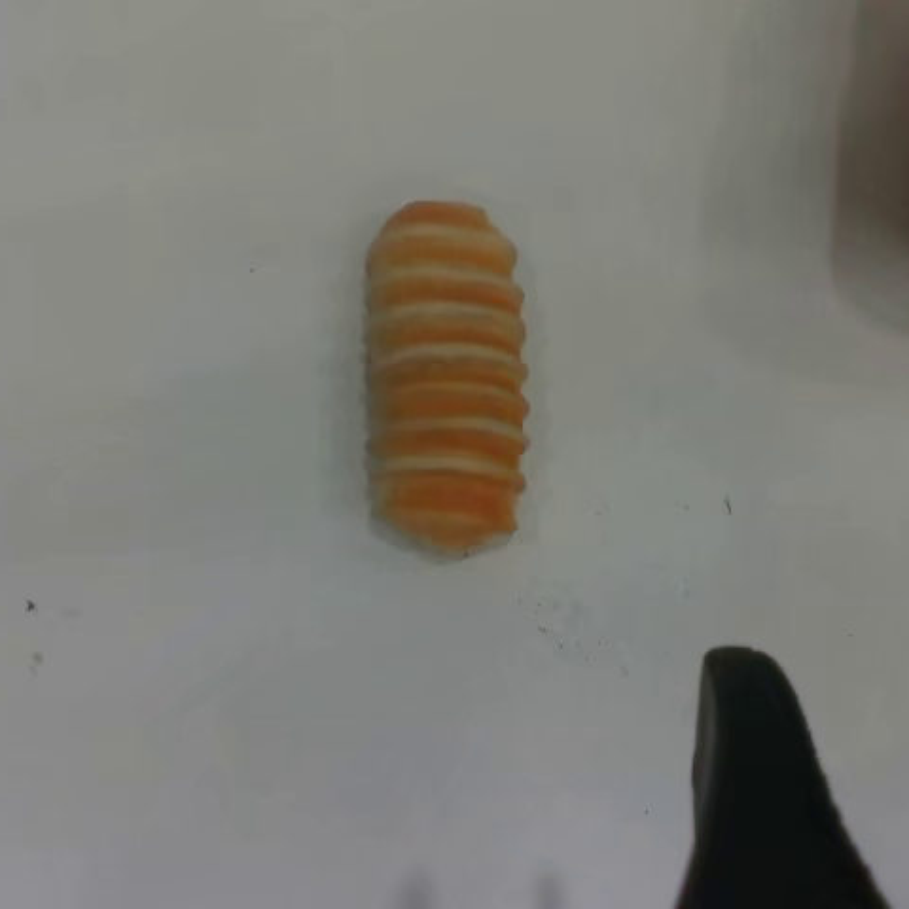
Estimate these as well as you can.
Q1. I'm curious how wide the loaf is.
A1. 59 mm or so.

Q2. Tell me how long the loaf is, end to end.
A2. It's about 137 mm long.

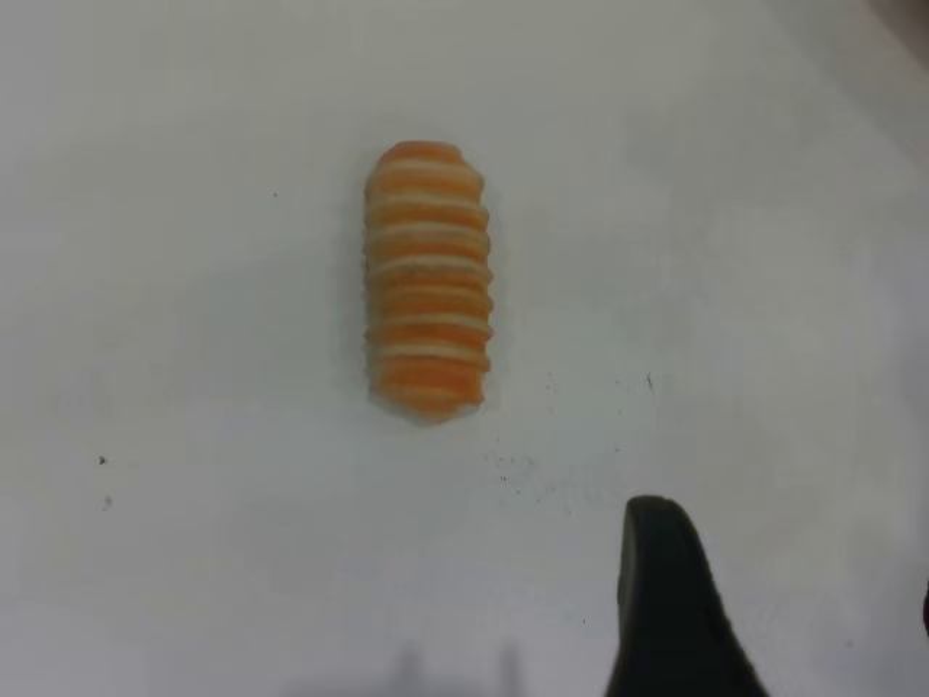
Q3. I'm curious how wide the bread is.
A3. 59 mm or so.

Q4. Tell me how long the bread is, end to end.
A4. It's about 136 mm long.

